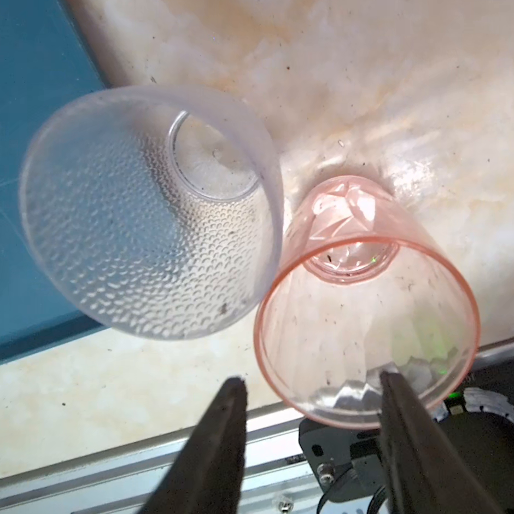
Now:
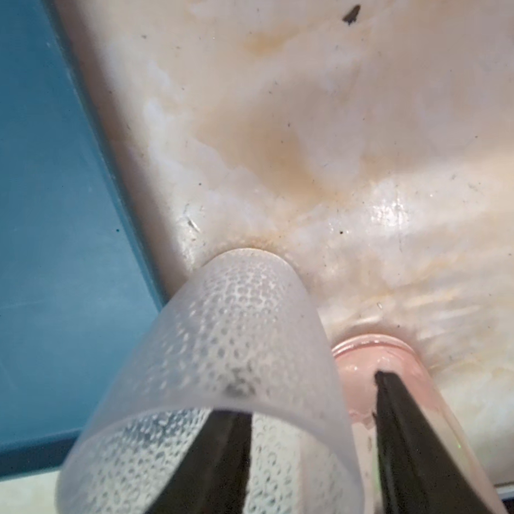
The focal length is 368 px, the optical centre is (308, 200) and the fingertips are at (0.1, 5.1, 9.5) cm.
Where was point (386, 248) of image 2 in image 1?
[333, 78]
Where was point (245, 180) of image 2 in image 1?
[192, 27]
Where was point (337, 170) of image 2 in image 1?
[270, 2]
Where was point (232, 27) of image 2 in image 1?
out of view
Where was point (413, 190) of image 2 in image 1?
[346, 11]
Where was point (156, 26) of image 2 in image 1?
out of view
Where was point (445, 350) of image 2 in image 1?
[416, 185]
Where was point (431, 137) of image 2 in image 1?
out of view
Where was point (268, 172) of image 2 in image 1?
[209, 15]
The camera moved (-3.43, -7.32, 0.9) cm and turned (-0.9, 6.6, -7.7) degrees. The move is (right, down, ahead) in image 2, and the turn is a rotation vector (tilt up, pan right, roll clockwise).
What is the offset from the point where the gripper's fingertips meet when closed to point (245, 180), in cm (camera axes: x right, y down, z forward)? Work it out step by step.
Match in image 1: (192, 27)
Lens distortion: small
Without the rotation = (192, 27) rotated by (0.9, -6.6, 7.7) degrees = (169, -5)
Parallax in y = -5 − 180 = -185 px
Pixels from centre = -5 − 200 = -205 px
Depth = (focal length × move down − pixels from centre × move ahead) / parallax = (368 × (-7.32) − (-205) × 0.9) / (-185) = (-2693.76 − (-184.5)) / (-185) = -2509.26 / (-185) = 13.6 cm
Right of the camera = (x − centre x) × depth / focal length = (245 − 308) × 13.6 / 368 = -2.3 cm
Down from the camera = (y − centre y) × depth / focal length = (180 − 200) × 13.6 / 368 = -0.7 cm
From the fingertips = (right, down, depth) − fingertips = (-2.3, -0.7, 13.6) − (0.1, 5.1, 9.5) = (-2.4, -5.8, 4.1) cm
If I closed now, would that point be between the fingertips? no
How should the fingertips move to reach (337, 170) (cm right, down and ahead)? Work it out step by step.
Match in image 1: (270, 2)
Lens distortion: small
Without the rotation = (270, 2) rotated by (0.9, -6.6, 7.7) degrees = (254, -15)
Parallax in y = -15 − 170 = -185 px
Pixels from centre = -15 − 200 = -215 px
Depth = (focal length × move down − pixels from centre × move ahead) / parallax = (368 × (-7.32) − (-215) × 0.9) / (-185) = (-2693.76 − (-193.5)) / (-185) = -2500.26 / (-185) = 13.5 cm
Right of the camera = (x − centre x) × depth / focal length = (337 − 308) × 13.5 / 368 = 1.1 cm
Down from the camera = (y − centre y) × depth / focal length = (170 − 200) × 13.5 / 368 = -1.1 cm
From the fingertips = (right, down, depth) − fingertips = (1.1, -1.1, 13.5) − (0.1, 5.1, 9.5) = (1.0, -6.2, 4.0) cm
If I closed now, would that point be between the fingertips? no
